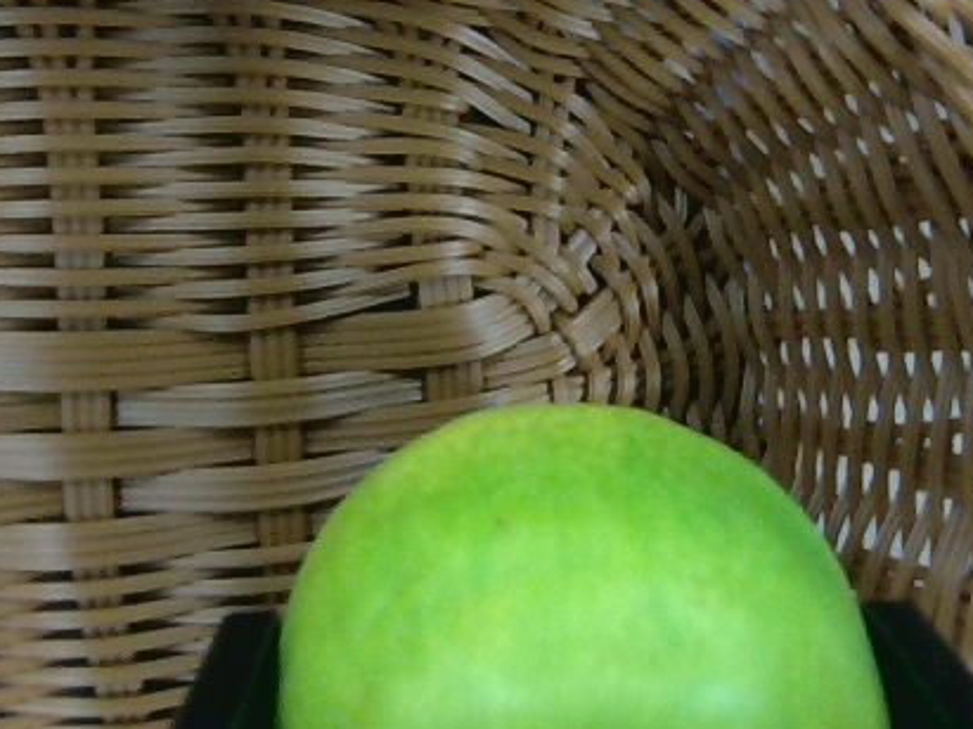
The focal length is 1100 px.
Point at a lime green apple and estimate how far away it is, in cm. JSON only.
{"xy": [564, 614], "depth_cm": 12.4}
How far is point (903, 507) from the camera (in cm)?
19.2
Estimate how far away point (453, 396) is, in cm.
21.5
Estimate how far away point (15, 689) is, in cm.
20.4
